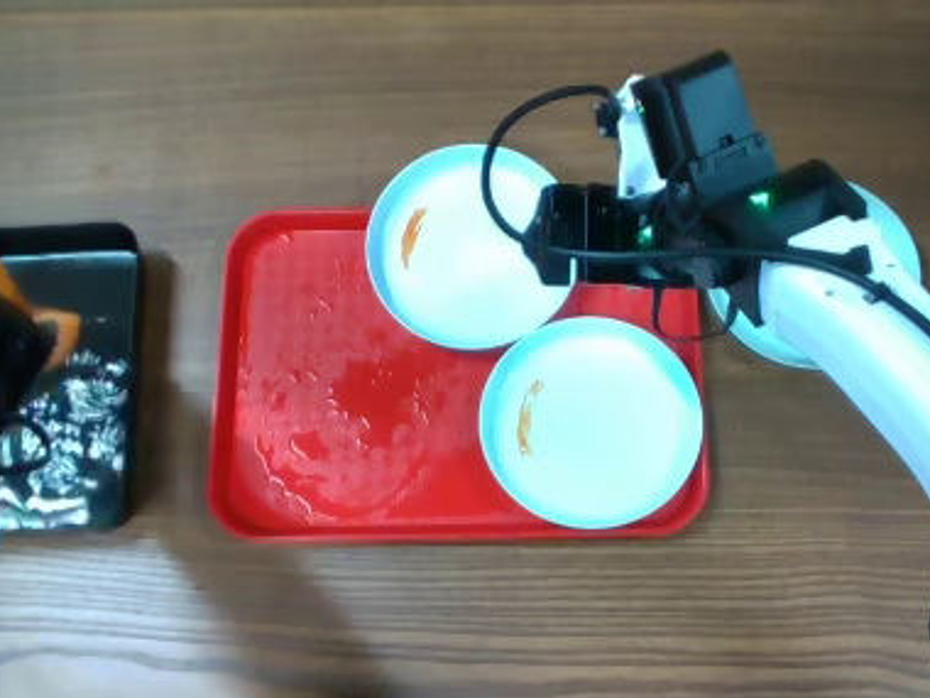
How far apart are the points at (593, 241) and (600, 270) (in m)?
0.020
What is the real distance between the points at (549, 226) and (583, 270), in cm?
3.8
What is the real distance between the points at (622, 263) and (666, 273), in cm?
3.6
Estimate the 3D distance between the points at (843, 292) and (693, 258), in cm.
10.6
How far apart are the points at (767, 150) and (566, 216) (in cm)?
15.8
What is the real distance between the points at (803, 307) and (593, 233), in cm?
21.2
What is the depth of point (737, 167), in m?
0.637
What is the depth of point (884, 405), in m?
0.528
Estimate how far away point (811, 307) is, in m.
0.556
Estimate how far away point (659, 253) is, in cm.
71.1
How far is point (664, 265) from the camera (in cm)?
71.7
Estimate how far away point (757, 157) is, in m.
0.638
